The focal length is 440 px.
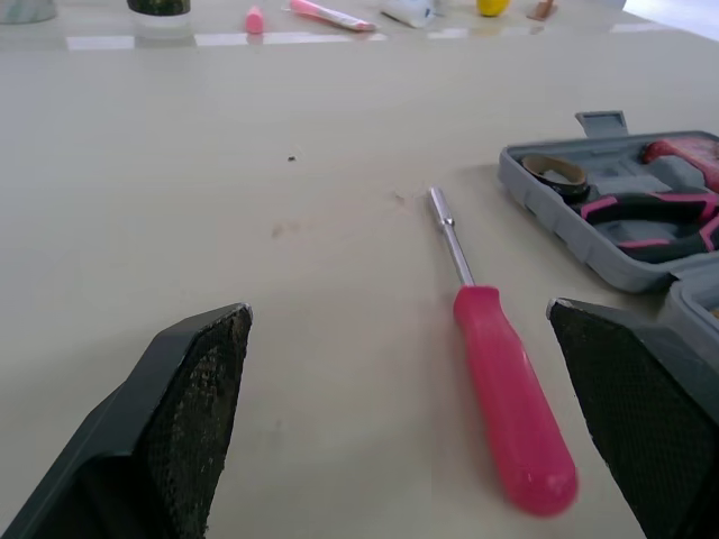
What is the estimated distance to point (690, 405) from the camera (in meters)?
0.061

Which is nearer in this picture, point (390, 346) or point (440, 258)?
point (390, 346)

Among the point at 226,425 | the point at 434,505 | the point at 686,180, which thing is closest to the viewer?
the point at 226,425

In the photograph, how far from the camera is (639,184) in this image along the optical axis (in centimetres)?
25.6

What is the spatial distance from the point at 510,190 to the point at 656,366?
0.651 ft

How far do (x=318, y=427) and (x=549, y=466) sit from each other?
7.1 cm

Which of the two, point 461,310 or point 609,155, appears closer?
point 461,310

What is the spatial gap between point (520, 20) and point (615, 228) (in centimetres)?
55.4

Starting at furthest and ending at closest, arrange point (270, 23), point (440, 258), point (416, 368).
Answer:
point (270, 23) → point (440, 258) → point (416, 368)

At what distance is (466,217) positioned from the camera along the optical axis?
0.816 feet

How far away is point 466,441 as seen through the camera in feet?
0.485

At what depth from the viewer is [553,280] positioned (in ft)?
0.711

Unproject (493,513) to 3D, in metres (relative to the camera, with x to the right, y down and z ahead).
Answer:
(0.040, 0.072, 0.131)

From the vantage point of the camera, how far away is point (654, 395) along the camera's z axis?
0.068 m

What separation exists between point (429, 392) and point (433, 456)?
0.024 m

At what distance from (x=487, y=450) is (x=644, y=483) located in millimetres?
79

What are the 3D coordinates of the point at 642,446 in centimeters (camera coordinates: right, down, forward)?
(4.5, 2.8, 7.1)

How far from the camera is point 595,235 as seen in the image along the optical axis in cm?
20.3

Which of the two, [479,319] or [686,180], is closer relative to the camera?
[479,319]

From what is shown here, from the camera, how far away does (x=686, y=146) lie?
296mm

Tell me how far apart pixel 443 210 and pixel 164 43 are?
1.142 ft

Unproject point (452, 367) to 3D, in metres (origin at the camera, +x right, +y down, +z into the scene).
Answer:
(0.035, 0.036, 0.170)

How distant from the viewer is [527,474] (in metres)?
0.128
